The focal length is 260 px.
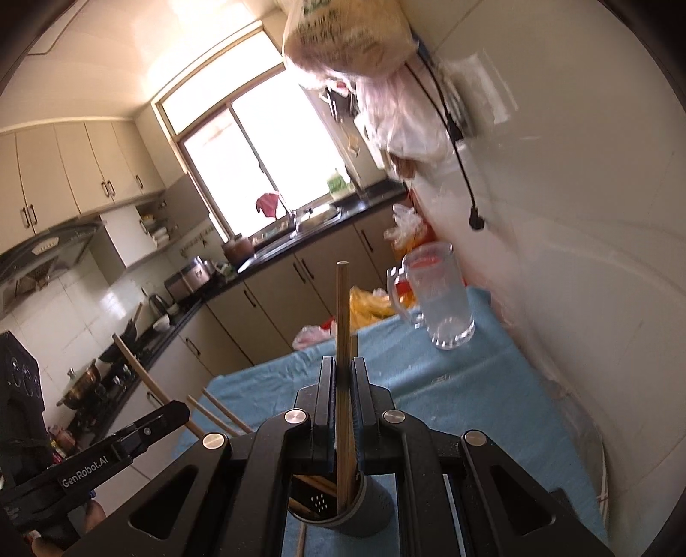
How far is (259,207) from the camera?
165.5 cm

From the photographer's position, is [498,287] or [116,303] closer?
[498,287]

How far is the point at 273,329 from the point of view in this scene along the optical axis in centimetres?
167.7

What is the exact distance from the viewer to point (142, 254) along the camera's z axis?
144.6 cm

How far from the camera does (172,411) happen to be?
0.470 ft

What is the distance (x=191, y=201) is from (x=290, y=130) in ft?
3.200

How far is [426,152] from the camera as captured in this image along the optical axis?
1.523 ft

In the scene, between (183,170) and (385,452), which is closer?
(385,452)

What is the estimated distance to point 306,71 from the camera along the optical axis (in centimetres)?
36.7

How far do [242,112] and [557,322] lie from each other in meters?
2.249

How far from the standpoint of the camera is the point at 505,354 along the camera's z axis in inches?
12.40

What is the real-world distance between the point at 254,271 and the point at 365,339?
1148mm

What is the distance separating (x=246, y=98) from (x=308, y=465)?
2.286 m

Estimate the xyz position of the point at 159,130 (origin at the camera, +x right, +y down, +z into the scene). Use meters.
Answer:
(-1.529, -1.418, 1.518)

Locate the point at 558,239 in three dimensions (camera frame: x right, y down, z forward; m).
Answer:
(0.307, -0.079, 0.265)

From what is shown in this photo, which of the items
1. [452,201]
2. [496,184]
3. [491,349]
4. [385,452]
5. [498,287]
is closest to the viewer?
[385,452]

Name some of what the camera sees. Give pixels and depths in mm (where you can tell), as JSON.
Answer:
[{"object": "holder", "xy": [364, 509], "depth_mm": 173}, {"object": "chopstick", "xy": [341, 333]}]

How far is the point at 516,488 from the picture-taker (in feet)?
0.137
